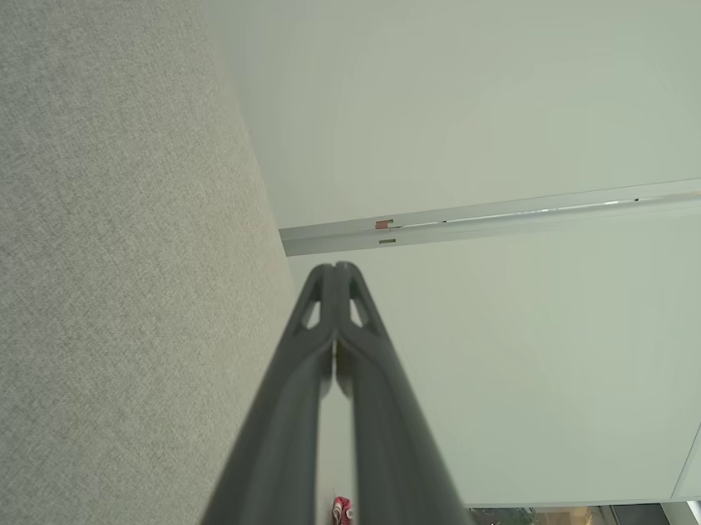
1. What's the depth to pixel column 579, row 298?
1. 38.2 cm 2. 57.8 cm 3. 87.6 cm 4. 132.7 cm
3
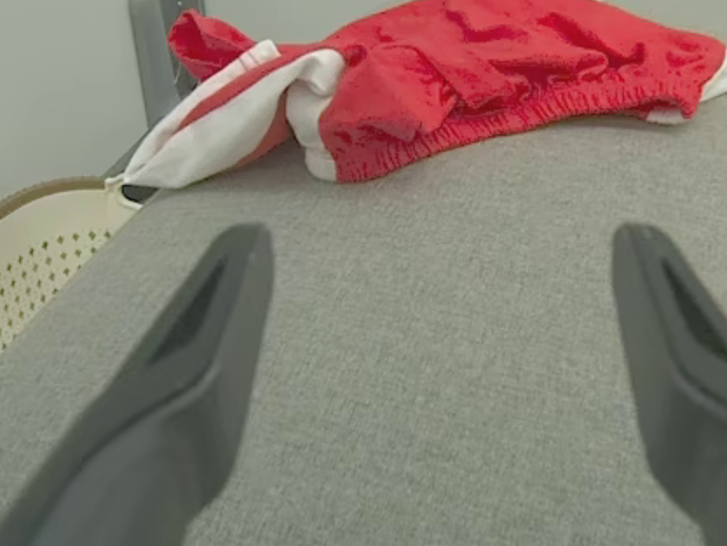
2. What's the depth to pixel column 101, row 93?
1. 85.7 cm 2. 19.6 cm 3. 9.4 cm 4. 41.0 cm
1
